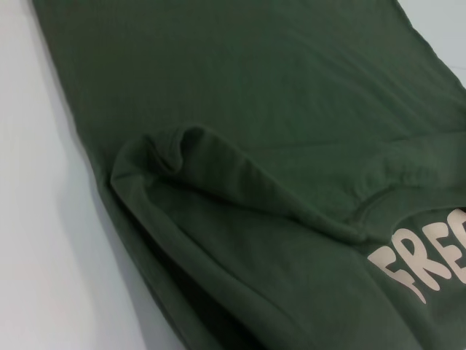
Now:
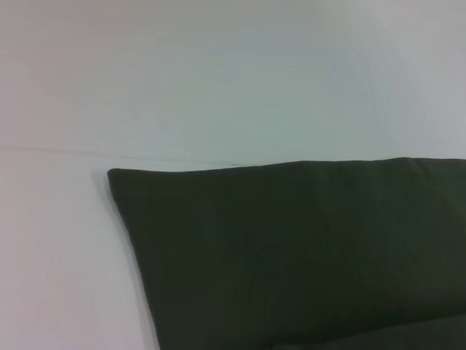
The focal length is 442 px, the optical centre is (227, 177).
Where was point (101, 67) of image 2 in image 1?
out of view
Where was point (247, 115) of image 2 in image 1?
out of view
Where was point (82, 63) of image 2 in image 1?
out of view
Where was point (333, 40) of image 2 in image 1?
out of view
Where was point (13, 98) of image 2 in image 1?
out of view
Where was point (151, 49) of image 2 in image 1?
out of view
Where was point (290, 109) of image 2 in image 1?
out of view
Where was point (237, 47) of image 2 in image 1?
out of view
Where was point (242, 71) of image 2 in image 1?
out of view
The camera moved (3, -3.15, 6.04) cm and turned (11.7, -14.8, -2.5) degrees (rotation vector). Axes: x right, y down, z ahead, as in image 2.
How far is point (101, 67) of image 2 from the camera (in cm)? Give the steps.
Match in image 1: out of view, so can't triangulate
Estimated depth ≈ 33.3 cm
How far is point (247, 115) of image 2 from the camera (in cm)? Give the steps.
Match in image 1: out of view, so can't triangulate
Estimated depth ≈ 34.5 cm
